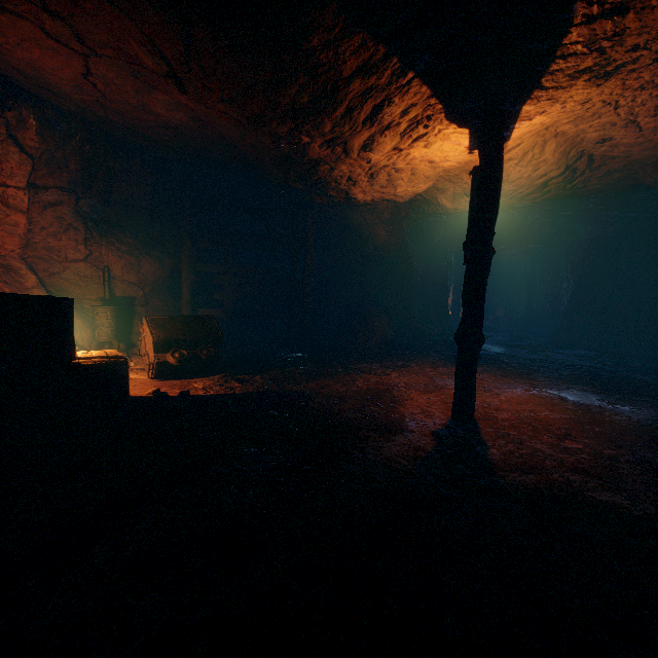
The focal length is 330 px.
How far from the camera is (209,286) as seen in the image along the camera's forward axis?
11.4 metres

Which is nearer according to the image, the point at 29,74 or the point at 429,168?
the point at 29,74

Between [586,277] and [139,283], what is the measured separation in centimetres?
1625

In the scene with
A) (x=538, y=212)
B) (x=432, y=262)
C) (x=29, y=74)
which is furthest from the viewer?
(x=432, y=262)

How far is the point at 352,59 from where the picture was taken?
384 cm

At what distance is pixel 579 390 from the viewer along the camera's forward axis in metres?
7.42

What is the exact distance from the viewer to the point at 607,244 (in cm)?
1271

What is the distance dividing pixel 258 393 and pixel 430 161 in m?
6.22

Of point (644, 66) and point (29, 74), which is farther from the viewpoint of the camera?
point (29, 74)

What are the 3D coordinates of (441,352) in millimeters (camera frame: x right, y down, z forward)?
(3868, 795, 11305)

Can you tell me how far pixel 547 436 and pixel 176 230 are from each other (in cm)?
1043

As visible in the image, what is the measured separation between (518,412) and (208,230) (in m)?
9.70

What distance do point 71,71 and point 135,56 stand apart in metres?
1.62

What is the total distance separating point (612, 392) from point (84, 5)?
1089 cm

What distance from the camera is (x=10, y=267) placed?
7457 millimetres

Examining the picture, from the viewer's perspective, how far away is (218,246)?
31.7ft

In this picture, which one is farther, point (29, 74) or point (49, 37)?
point (29, 74)

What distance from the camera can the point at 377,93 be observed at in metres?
4.51

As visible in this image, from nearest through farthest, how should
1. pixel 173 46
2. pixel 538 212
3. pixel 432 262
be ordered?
1. pixel 173 46
2. pixel 538 212
3. pixel 432 262

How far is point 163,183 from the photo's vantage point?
8961 millimetres

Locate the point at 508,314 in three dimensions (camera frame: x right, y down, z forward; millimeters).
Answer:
(11741, -976, 21531)

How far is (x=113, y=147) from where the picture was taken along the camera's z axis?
299 inches

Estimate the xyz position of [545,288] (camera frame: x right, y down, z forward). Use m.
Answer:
(11.48, -2.15, 17.45)
